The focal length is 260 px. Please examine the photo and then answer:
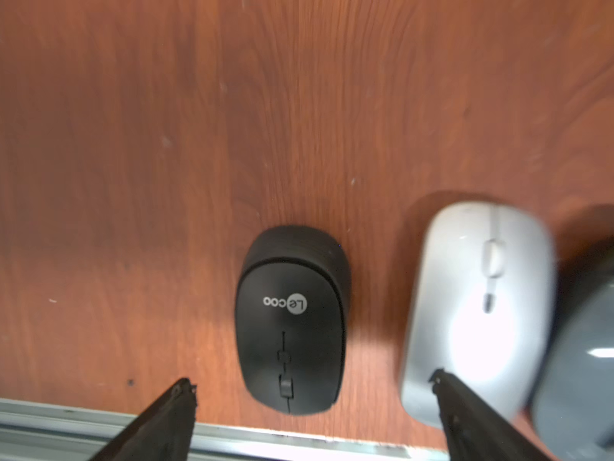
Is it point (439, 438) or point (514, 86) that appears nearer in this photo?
point (514, 86)

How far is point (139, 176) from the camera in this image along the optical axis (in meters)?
0.163

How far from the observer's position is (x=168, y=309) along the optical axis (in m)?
0.167

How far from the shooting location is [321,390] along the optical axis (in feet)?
0.420

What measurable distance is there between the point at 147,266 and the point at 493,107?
0.691 feet

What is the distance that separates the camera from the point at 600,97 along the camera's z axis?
11.4cm

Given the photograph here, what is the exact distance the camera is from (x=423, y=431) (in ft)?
0.469

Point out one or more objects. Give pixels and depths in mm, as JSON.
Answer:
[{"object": "silver mouse", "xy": [477, 299], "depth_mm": 111}, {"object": "metal rail", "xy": [76, 414], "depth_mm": 199}, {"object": "grey mouse", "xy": [613, 347], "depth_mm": 103}]

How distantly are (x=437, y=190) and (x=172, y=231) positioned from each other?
6.03 inches

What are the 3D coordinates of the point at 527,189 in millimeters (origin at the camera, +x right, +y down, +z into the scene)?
(108, -19, 122)

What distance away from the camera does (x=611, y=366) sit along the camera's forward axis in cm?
10.4

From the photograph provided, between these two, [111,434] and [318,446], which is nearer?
[318,446]

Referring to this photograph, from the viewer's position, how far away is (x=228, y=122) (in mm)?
149

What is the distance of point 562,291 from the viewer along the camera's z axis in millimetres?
116

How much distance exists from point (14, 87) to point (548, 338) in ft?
1.084

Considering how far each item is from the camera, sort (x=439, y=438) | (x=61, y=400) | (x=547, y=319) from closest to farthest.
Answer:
(x=547, y=319) < (x=439, y=438) < (x=61, y=400)

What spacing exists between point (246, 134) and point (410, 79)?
3.54 inches

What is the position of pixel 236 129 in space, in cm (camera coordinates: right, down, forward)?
(-3.9, -5.3, 14.9)
